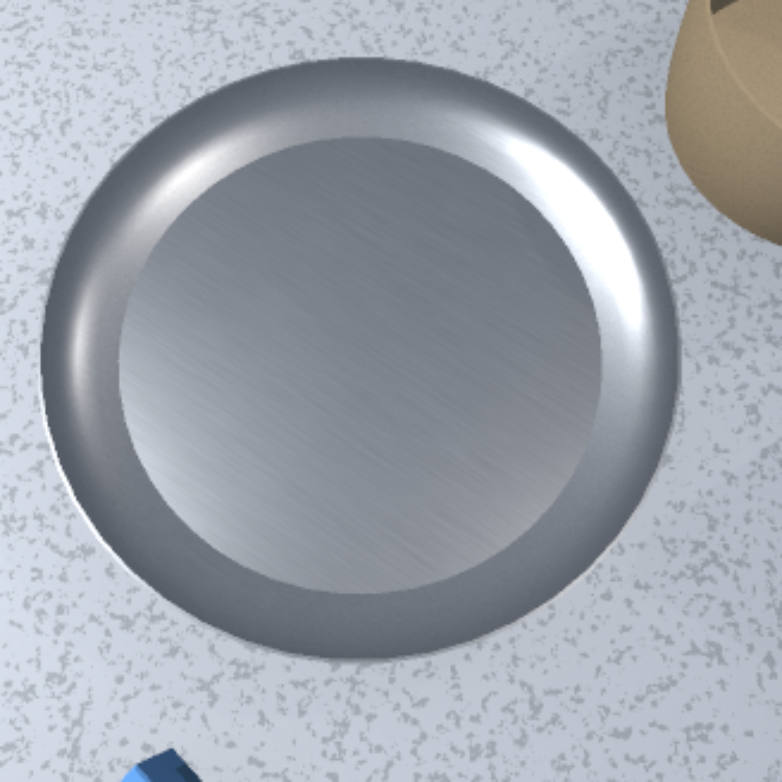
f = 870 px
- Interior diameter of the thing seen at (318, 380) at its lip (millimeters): 186
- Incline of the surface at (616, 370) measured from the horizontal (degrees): 24
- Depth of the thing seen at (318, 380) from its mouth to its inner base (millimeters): 18
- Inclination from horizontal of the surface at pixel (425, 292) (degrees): 0
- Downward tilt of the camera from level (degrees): 73
